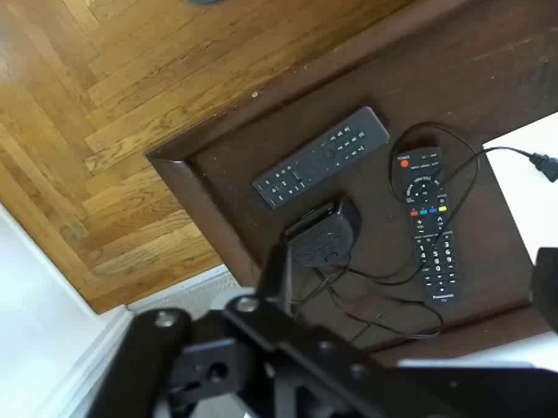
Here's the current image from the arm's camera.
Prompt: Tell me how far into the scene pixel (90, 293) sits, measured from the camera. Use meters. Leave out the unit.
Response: 1.674

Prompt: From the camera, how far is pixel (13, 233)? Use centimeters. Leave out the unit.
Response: 157.3

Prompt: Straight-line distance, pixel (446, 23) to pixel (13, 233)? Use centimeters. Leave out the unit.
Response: 155.7

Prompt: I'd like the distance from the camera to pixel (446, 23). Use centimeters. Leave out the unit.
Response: 43.2

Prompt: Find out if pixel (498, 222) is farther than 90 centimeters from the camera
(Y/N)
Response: N.

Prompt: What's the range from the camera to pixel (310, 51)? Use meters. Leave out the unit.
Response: 1.110

